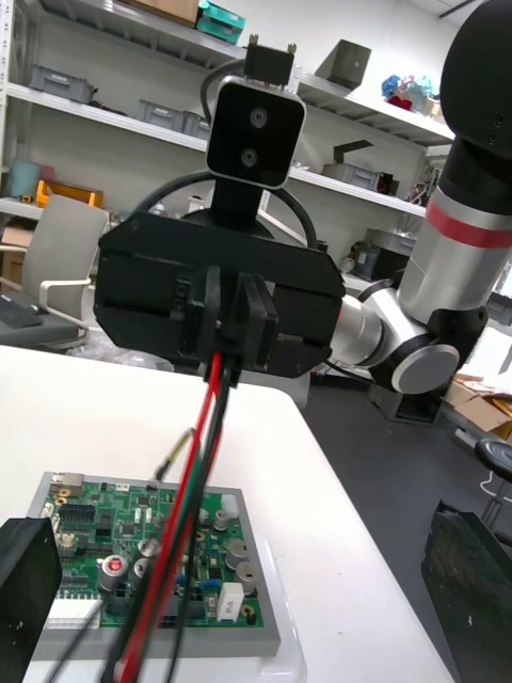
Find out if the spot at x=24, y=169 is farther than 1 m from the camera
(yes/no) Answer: Yes.
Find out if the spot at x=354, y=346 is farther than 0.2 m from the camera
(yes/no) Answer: Yes.
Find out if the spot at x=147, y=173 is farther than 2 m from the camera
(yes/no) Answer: Yes.
